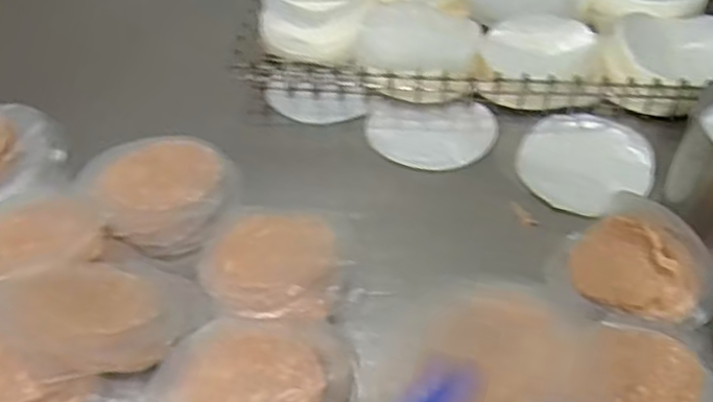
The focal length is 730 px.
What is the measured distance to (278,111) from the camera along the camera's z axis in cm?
74.3

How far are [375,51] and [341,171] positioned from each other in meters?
0.146

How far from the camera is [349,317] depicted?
548 mm

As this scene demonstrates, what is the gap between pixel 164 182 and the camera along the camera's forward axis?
634 millimetres

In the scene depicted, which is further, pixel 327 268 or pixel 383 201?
pixel 383 201

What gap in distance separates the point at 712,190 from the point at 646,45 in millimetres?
212

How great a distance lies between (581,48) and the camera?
737 mm

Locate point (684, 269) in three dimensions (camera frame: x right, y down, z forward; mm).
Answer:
(248, 51, 518)

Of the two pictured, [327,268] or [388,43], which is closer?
[327,268]

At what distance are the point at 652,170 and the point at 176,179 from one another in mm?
421

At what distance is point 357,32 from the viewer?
30.31 inches

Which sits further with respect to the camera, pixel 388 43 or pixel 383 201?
pixel 388 43

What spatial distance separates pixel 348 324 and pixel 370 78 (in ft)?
0.852

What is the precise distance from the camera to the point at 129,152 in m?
0.677

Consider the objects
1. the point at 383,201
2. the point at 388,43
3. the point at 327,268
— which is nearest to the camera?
the point at 327,268

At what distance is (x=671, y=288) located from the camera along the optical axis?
52.4cm

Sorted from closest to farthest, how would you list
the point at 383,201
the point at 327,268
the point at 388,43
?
the point at 327,268
the point at 383,201
the point at 388,43

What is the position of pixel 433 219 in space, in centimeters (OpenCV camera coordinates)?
(6.9, 1.7, 63.3)

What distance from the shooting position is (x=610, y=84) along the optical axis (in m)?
0.679

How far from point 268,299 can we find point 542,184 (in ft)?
0.884

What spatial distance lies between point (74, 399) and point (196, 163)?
21.7 cm

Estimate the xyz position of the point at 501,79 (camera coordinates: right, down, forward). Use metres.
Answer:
(0.140, -0.114, 0.689)

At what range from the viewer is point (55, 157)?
0.722 m
